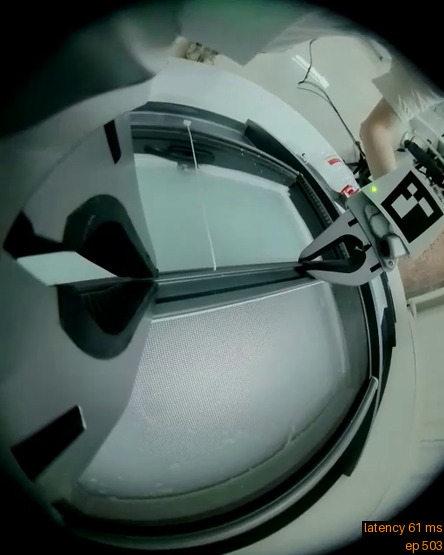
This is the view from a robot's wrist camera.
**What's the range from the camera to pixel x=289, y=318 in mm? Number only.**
244

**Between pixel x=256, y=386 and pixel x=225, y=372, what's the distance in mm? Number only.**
65

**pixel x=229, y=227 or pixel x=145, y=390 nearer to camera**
pixel x=145, y=390

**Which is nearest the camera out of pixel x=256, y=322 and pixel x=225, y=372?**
pixel x=225, y=372

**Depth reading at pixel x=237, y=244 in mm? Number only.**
249

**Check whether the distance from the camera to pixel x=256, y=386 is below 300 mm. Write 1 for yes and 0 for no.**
1

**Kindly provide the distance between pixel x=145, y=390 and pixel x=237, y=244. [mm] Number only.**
277

